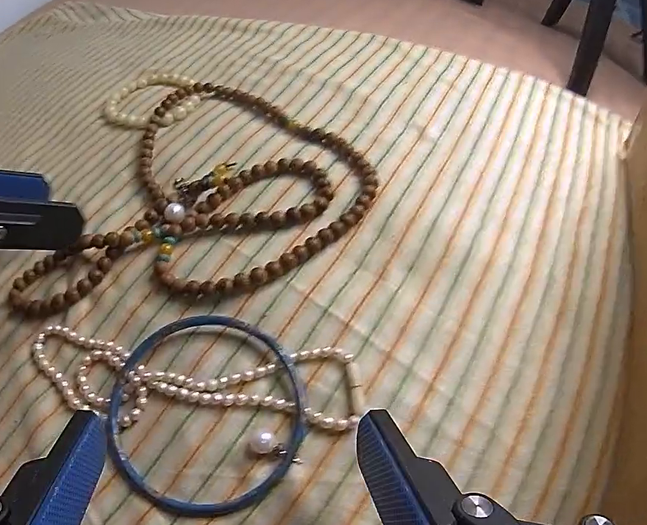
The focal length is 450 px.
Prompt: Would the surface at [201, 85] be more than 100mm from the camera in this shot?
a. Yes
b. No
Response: a

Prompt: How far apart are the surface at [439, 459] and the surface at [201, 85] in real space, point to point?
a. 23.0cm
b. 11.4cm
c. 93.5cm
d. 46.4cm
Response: a

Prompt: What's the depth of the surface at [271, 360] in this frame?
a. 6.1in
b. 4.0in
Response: a

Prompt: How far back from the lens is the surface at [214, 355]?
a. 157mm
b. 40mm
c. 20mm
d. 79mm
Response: a

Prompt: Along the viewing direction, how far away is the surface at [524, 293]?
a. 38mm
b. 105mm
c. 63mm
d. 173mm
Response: d

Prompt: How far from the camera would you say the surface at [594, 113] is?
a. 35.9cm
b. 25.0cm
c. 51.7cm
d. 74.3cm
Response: b

